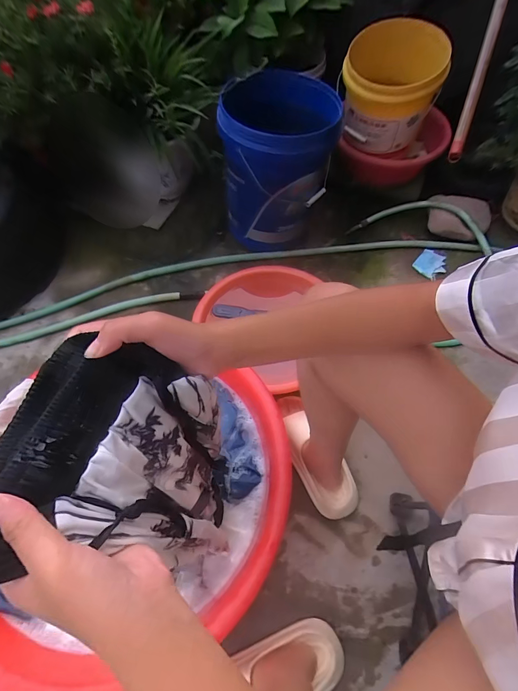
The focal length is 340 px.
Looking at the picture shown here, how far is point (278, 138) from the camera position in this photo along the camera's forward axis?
0.738 meters

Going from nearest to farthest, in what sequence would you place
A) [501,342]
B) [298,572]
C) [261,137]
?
[501,342] < [298,572] < [261,137]

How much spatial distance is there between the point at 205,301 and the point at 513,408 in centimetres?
68.6

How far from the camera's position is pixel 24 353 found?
93.9 cm

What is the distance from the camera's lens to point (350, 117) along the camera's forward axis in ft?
3.057

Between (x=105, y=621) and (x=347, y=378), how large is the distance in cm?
32.0

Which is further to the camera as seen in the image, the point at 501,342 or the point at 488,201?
the point at 488,201

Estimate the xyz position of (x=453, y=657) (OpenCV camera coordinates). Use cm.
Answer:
(19.5, 31.3, 34.2)

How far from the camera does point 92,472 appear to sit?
0.740ft

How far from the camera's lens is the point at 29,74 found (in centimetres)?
79.6

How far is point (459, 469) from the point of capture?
455 mm

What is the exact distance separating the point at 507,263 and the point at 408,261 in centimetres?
82.5

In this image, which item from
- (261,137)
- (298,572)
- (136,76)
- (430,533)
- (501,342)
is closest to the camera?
(501,342)

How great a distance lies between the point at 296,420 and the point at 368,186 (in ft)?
2.622

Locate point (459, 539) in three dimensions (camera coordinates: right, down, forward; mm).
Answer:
(187, 181, 317)

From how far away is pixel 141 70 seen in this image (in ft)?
2.745

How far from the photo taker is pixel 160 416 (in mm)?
282

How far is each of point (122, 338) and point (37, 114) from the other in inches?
36.16

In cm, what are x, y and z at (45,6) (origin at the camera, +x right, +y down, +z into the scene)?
(-49.3, -78.4, 78.8)

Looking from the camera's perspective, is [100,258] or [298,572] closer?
[298,572]

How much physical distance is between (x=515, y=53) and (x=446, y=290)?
35.56 inches

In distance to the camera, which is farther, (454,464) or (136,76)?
(136,76)

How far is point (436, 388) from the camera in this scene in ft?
1.389
